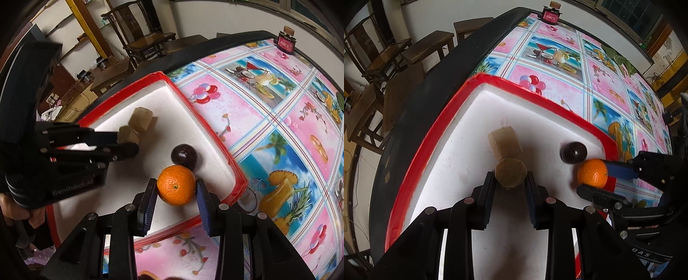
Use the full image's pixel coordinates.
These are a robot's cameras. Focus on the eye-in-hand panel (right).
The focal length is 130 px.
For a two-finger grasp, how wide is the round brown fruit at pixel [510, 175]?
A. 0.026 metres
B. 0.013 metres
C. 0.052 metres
A
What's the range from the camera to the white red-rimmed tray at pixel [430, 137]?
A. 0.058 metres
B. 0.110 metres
B
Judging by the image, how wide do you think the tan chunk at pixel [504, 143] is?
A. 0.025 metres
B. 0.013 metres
A
